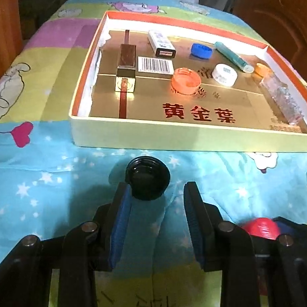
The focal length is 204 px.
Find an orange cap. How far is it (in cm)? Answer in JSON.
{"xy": [185, 80], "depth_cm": 20.9}
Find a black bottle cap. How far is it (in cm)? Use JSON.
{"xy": [147, 177], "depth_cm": 13.9}
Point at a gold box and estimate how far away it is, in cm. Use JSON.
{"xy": [126, 68], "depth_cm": 18.6}
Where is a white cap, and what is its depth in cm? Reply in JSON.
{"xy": [225, 74], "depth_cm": 22.6}
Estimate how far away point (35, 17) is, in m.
1.307
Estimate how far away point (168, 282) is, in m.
0.100
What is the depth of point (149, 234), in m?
0.119
